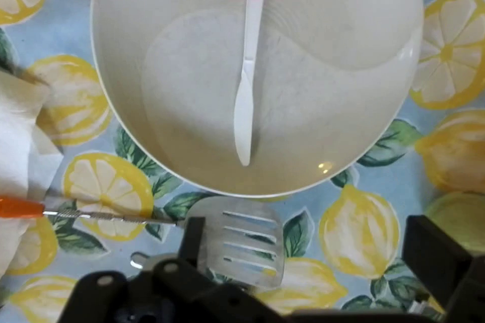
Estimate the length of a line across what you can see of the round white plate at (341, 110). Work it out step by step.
Physical span ≈ 20.9 cm
Edges: (108, 98), (405, 98)
Apparent span = 405 - 108 = 297 px
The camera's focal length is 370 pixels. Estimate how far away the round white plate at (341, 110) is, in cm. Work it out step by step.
Depth = focal length × physical span / apparent span = 370 × 20.9 / 297 = 26.0 cm
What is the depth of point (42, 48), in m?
0.279
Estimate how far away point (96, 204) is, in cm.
32.1
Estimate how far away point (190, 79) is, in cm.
27.8
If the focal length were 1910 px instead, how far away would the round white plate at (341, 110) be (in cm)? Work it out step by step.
Depth = focal length × physical span / apparent span = 1910 × 20.9 / 297 = 134.4 cm
